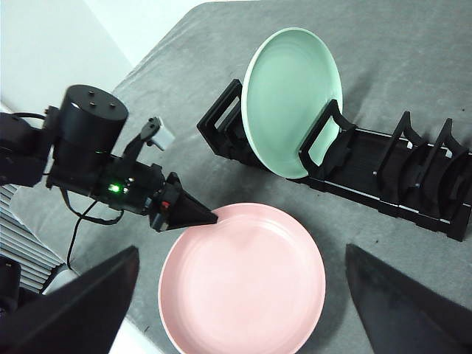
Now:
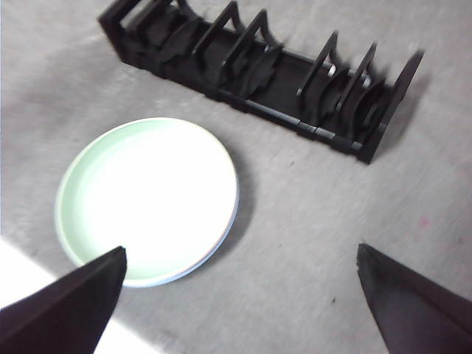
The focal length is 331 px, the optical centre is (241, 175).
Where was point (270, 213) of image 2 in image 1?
hidden
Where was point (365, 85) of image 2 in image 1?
[447, 156]
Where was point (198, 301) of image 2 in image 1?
out of view
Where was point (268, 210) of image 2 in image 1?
hidden
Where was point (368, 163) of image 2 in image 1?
[459, 240]
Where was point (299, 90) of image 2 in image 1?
[375, 172]
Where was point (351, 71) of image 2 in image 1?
[429, 145]
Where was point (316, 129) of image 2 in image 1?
[397, 207]
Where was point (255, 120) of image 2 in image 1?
[335, 199]
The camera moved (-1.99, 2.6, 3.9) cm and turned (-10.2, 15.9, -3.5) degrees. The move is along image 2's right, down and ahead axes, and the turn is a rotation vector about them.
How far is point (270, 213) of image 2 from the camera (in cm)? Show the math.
In image 1: hidden, so can't triangulate
Estimated depth ≈ 38.9 cm
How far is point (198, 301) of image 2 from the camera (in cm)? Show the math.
In image 1: out of view, so can't triangulate
Estimated depth ≈ 35.3 cm
